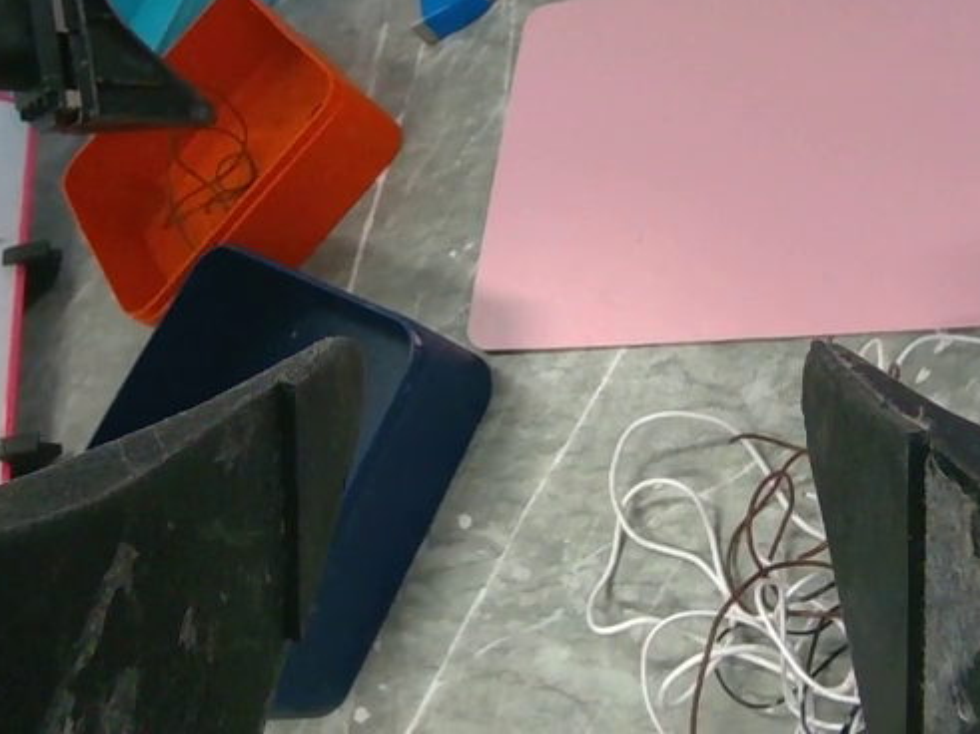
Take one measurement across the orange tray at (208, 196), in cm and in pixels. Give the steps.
Actual size: about 20.7 cm
Opposite edges: (114, 294), (323, 58)
Size in pixels = sqrt((323 - 114)^2 + (294 - 58)^2) = 315 px
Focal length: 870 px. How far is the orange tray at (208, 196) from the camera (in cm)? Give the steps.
Distance = focal length * actual size / size in pixels = 870 * 20.7 / 315 = 57.2 cm
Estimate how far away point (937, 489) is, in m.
0.087
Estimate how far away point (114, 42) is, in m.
0.491
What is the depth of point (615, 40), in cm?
48.6
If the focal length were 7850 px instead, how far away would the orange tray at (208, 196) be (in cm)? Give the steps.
Distance = focal length * actual size / size in pixels = 7850 * 20.7 / 315 = 515.9 cm
